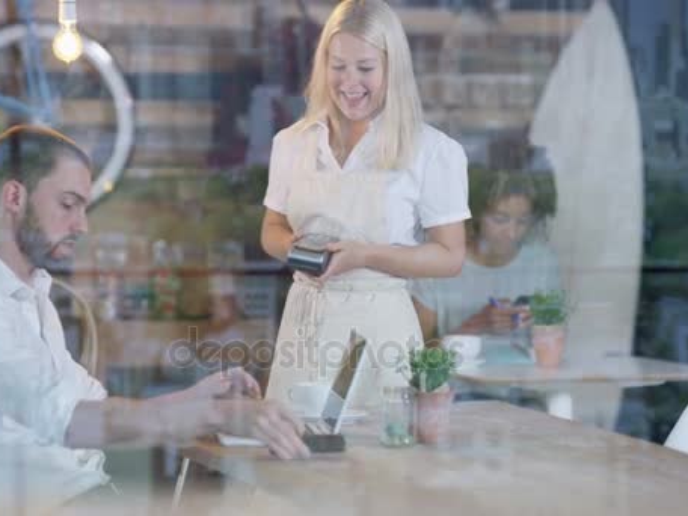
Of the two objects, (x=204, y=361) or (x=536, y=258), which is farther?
(x=536, y=258)

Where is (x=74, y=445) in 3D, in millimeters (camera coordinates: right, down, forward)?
(-517, 361, 2809)

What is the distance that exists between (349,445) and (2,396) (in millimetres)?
649

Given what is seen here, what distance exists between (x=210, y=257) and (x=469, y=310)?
0.91m

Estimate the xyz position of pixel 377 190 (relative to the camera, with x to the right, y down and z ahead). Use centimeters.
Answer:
(8, -17, 362)

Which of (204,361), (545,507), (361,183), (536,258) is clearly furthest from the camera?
(536,258)

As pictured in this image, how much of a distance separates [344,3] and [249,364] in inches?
46.4

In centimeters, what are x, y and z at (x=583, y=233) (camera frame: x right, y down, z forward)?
(88, -9, 545)

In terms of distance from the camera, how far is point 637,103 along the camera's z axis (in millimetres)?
5443

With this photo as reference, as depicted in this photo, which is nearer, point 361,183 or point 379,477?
point 379,477

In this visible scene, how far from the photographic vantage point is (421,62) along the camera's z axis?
515 centimetres

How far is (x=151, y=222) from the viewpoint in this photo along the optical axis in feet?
15.3

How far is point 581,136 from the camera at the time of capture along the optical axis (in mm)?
5435

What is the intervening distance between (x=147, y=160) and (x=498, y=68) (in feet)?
4.56

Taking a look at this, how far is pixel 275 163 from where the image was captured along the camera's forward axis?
4021 millimetres

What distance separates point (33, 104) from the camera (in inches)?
176

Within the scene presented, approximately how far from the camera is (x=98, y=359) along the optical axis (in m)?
4.28

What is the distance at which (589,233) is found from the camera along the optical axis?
5455 millimetres

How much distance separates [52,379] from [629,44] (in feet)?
10.8

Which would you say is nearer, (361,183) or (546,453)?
(546,453)

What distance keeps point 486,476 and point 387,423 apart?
32 centimetres

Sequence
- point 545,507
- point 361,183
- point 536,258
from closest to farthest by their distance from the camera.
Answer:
1. point 545,507
2. point 361,183
3. point 536,258

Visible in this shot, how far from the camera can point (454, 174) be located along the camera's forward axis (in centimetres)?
372
